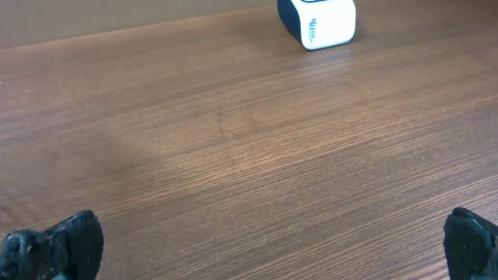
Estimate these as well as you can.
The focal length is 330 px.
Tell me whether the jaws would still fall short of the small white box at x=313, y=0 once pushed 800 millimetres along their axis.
No
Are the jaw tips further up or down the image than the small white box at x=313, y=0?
In the image, the jaw tips appear further down.
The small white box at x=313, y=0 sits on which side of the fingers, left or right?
I'm going with right.
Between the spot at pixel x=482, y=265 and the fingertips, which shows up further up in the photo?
In the photo, the fingertips appear further up.
